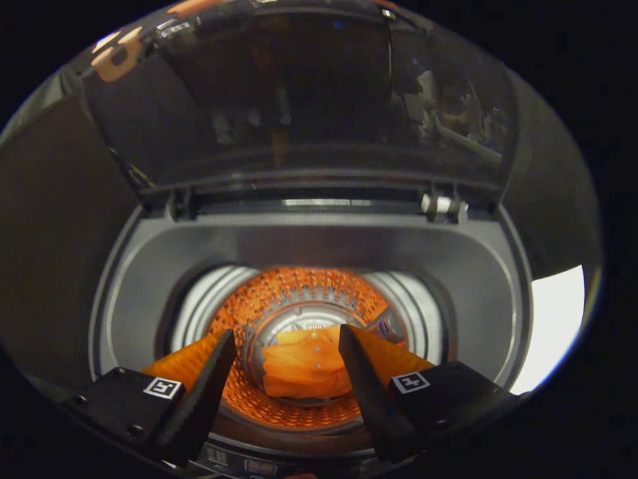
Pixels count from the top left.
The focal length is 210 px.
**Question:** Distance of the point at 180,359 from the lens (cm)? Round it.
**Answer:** 8 cm

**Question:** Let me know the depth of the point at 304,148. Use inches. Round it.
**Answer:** 8 in

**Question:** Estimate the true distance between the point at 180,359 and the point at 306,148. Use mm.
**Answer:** 227 mm

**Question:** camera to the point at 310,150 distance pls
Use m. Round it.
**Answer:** 0.20 m

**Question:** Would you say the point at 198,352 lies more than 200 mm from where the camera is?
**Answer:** nope

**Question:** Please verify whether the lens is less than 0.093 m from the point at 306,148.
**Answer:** nope

